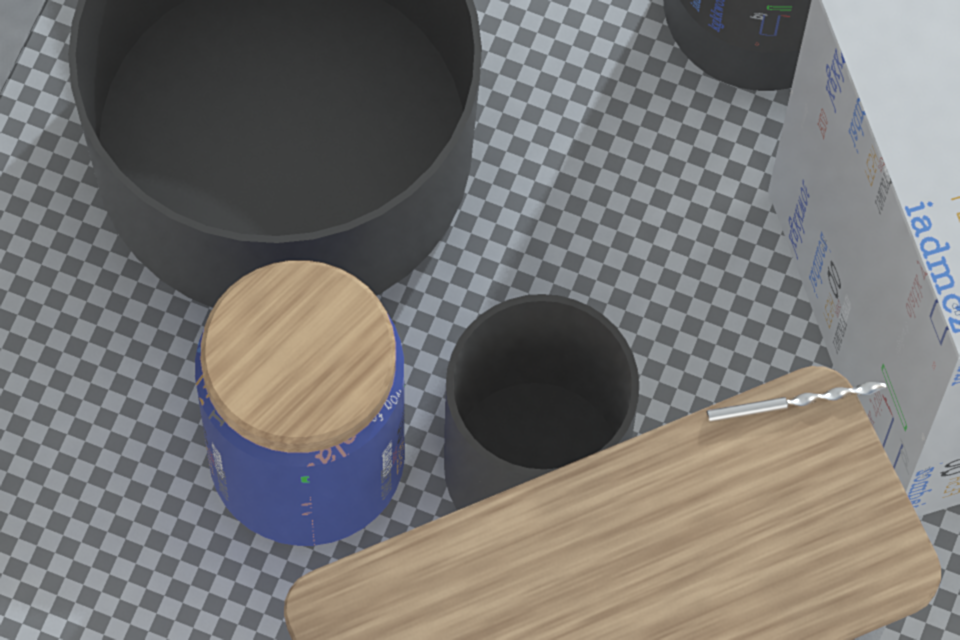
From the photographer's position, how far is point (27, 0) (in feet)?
7.875

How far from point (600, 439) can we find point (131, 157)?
0.783 feet

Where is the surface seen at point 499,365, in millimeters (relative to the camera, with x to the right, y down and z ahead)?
(8, 19, 1562)

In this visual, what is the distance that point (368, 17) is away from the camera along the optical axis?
1652mm

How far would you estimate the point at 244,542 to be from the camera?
5.154 ft

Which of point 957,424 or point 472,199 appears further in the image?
point 472,199

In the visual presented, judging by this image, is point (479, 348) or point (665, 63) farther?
point (665, 63)

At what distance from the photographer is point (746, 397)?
1.335m

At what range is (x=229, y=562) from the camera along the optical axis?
156.8 cm

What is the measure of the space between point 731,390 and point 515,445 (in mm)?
96

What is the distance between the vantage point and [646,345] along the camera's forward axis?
1605 millimetres

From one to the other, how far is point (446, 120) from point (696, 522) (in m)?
0.365

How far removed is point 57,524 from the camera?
61.90 inches

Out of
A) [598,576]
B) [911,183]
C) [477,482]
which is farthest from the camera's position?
[477,482]

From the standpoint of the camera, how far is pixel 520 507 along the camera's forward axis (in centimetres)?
131.9

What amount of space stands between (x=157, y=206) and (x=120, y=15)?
0.125m

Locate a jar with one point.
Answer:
[302,402]

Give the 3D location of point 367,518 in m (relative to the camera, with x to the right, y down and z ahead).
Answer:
(-0.047, 0.082, 1.560)
